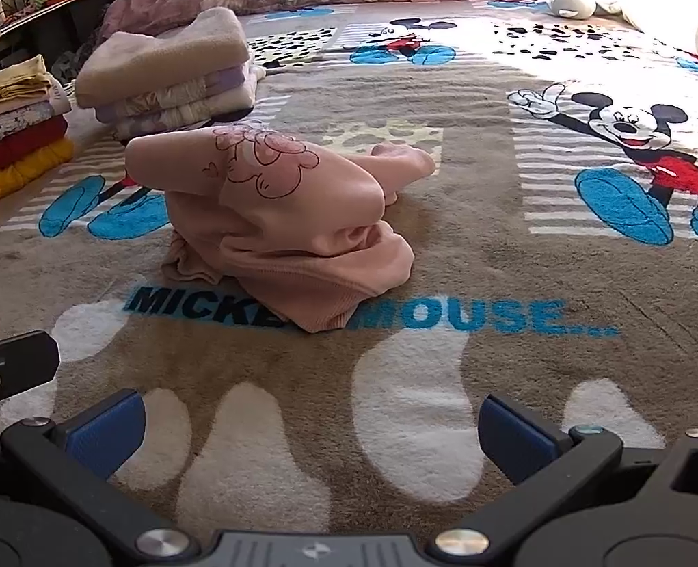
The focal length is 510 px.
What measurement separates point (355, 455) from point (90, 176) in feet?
1.674

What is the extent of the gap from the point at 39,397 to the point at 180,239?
17.9 cm

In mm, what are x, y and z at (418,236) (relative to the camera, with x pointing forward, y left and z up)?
(410, -57, 38)

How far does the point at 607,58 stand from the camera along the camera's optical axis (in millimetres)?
726

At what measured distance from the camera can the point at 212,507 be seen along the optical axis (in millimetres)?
254

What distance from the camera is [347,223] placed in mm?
337

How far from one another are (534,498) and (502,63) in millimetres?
791

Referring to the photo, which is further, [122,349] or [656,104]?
[656,104]

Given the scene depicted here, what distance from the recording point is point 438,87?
648 mm

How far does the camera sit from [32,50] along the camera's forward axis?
1.948 metres

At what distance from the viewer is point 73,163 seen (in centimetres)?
63.2

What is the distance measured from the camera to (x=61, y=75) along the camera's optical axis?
162.9 centimetres

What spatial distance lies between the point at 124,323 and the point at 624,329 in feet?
1.202

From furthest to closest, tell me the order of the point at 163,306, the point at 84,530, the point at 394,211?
the point at 394,211
the point at 163,306
the point at 84,530

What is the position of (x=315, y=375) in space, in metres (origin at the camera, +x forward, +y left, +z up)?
(0.316, 0.021, -0.058)

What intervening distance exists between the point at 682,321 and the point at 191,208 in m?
0.373

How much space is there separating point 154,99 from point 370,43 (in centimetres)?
46.0

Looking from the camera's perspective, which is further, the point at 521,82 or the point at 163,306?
the point at 521,82

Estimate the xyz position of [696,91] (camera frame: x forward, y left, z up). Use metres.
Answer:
(0.595, -0.529, 0.282)

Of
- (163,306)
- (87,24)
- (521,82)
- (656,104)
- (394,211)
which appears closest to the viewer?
(163,306)

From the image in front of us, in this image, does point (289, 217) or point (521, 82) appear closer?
point (289, 217)

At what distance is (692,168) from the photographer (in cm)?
44.8

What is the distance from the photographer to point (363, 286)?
335mm
